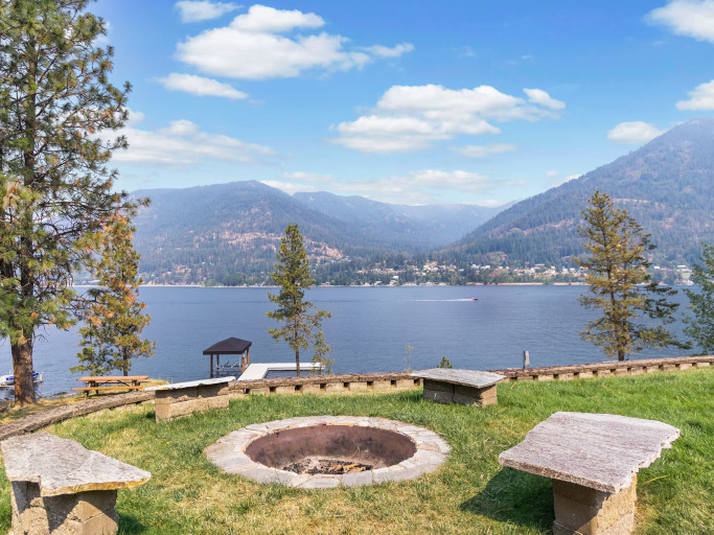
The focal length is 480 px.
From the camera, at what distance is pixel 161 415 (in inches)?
359

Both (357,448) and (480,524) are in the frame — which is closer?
(480,524)

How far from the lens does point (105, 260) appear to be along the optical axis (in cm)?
2645

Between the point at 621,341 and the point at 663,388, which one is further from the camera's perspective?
the point at 621,341

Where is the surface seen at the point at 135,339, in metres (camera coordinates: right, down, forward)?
(-12.88, 4.14, 27.48)

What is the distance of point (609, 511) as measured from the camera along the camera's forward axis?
4.54 meters

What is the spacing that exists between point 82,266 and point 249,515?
12.6m

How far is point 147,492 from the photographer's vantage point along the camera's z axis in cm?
569

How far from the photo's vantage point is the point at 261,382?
37.6 ft

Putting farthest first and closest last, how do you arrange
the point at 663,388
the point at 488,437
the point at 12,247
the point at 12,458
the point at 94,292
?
the point at 94,292
the point at 12,247
the point at 663,388
the point at 488,437
the point at 12,458

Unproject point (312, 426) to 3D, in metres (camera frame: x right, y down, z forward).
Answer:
(-0.79, 2.74, 8.38)

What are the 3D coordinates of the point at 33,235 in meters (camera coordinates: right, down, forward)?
(-8.52, -0.84, 12.27)

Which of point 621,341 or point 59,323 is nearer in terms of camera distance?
point 59,323

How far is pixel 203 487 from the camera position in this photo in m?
5.88

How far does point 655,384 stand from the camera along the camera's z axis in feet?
36.6

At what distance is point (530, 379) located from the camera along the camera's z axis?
509 inches

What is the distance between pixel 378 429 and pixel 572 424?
3469 mm

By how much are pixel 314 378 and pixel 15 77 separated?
12138mm

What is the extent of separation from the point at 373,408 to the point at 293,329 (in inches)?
1081

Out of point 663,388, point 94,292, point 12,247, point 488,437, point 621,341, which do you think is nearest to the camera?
point 488,437

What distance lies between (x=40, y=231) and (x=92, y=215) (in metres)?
3.05

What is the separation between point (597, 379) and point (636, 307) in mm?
24286

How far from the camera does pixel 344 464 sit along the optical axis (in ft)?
27.0
